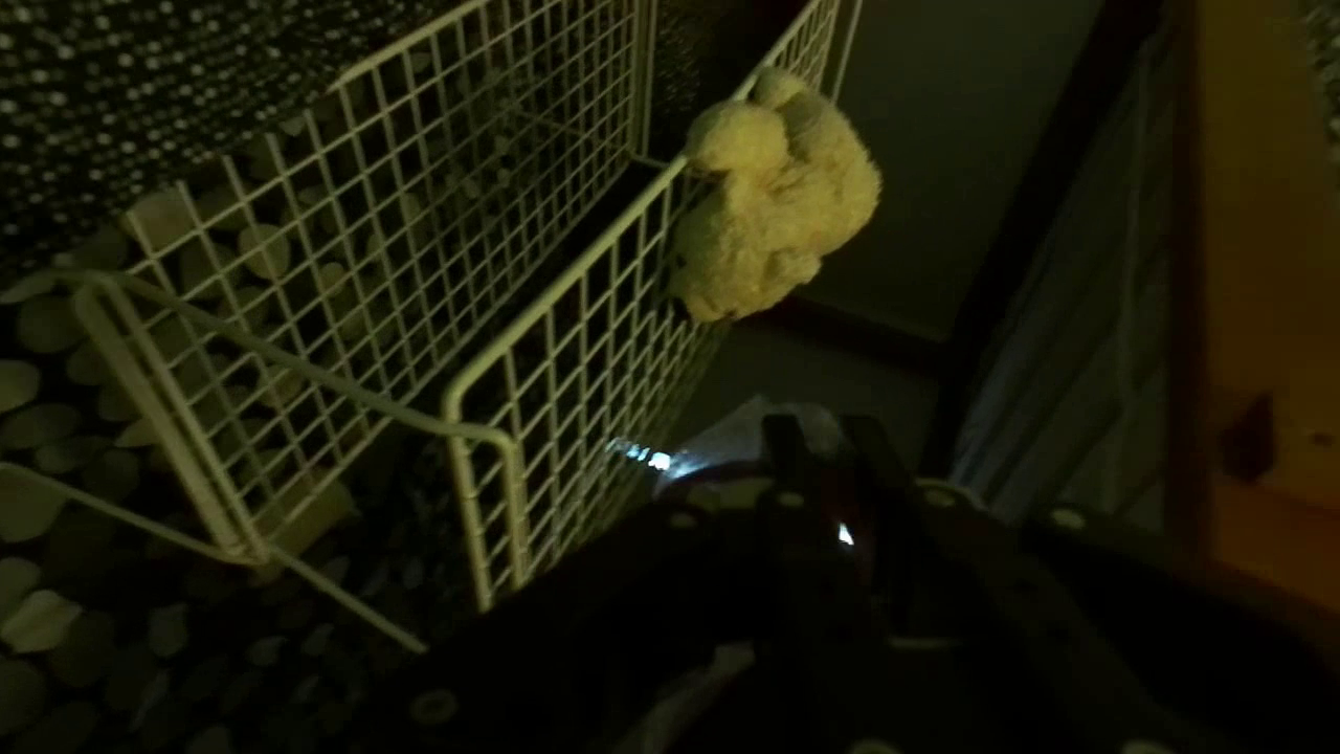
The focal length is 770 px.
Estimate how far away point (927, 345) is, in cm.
187.5
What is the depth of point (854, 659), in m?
0.082
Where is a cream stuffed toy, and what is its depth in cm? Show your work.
Pixel: (776, 204)
Edge pixels: (688, 135), (820, 268)
Apparent size = sqrt((820 - 688)^2 + (268 - 135)^2) = 187 px
Physical size: about 9.5 cm
Depth = focal length * physical size / apparent size = 770 * 9.5 / 187 = 39.1 cm
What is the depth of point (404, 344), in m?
0.565
